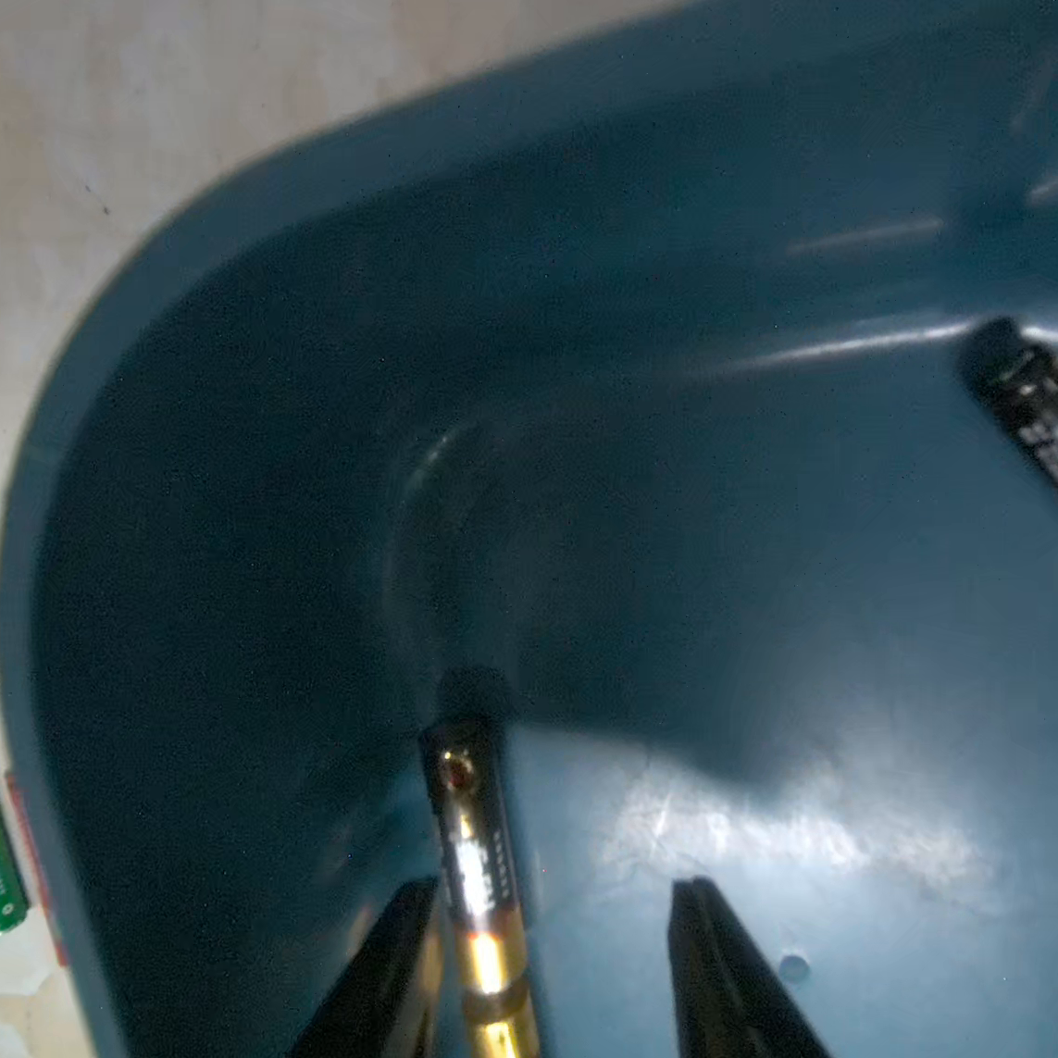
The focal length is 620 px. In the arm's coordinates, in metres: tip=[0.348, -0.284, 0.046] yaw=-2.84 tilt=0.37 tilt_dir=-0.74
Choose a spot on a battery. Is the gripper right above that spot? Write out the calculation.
Battery: at (480, 864)
Spot straight below the gripper: (597, 813)
Error right in the picture: about -0.021 m
Error up in the picture: about -0.008 m
Picture right, in the arm's axes = (cos(yaw), sin(yaw)) = (cos(-2.84), sin(-2.84)) = (-0.955, -0.297)
Picture up, in the arm's axes = (-sin(yaw), cos(yaw)) = (0.297, -0.955)
Move = error right * picture right + error up * picture up = -0.021 * (-0.955, -0.297) + (-0.008) * (0.297, -0.955) = (0.018, 0.014) m
Goal = tip + move = (0.348, -0.284) + (0.018, 0.014) = (0.366, -0.270) m
Length of the move = sqrt(0.018^2 + 0.014^2) = 0.023 m
Lined up (within 0.02 m)? 0.023 >= 0.02, so no
